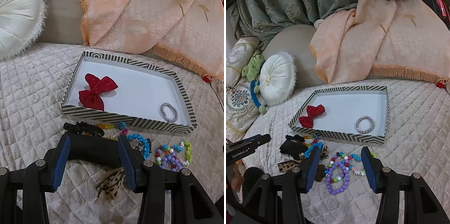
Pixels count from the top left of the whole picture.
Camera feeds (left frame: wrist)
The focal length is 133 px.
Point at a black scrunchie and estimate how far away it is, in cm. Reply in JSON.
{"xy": [82, 128], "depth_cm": 25.0}
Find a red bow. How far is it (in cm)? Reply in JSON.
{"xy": [98, 91], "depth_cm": 30.6}
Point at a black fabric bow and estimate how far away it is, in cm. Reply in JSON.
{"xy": [95, 151], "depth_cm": 20.8}
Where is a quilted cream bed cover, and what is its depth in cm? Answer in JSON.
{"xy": [9, 100], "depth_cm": 29.3}
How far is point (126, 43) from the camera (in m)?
0.46
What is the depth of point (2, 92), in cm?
30.3
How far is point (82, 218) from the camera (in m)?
0.16
